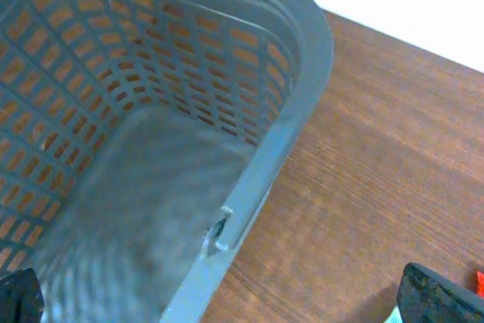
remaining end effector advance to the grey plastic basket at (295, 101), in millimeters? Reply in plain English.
Depth-wise, along the approach, the grey plastic basket at (295, 101) lies in front of the fingers by 135 mm.
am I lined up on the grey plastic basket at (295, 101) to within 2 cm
No.
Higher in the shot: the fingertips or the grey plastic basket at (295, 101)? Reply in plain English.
The grey plastic basket at (295, 101) is higher in the shot.
